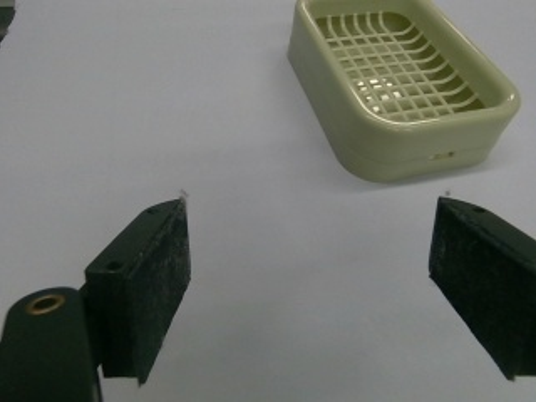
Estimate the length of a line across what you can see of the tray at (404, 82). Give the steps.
Physical size ≈ 10.5 cm
Opposite edges: (304, 91), (518, 91)
Size in the image = 518 - 304 = 214 px
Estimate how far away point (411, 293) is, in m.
0.145
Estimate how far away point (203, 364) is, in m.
0.126
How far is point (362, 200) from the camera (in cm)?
17.0
